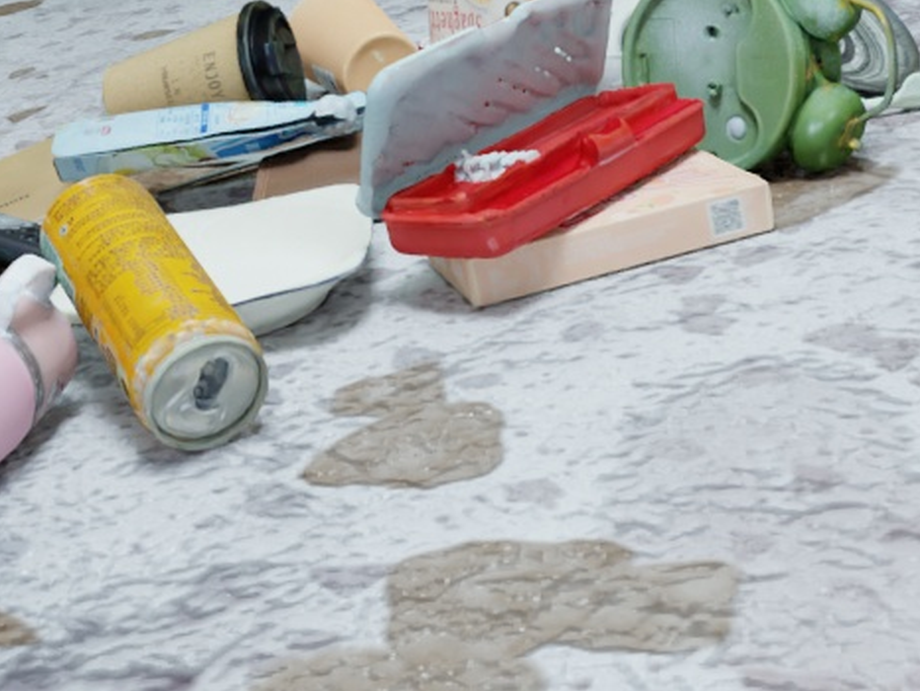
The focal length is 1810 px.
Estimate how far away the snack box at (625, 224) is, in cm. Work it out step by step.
Edge pixels: (436, 272), (769, 183)
Real size ~ 17.2 cm
Size in the image = sqrt((769 - 436)**2 + (272 - 183)**2) = 345 px
Depth = focal length * real size / size in the image = 1810 * 17.2 / 345 = 90.2 cm
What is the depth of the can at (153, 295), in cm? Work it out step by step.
Edge pixels: (82, 180), (232, 439)
Real size ~ 13.1 cm
Size in the image = sqrt((232 - 82)**2 + (439 - 180)**2) = 299 px
Depth = focal length * real size / size in the image = 1810 * 13.1 / 299 = 79.3 cm
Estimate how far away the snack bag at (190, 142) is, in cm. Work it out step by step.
Edge pixels: (52, 150), (360, 121)
Real size ~ 18.9 cm
Size in the image = sqrt((360 - 52)**2 + (150 - 121)**2) = 309 px
Depth = focal length * real size / size in the image = 1810 * 18.9 / 309 = 110.7 cm
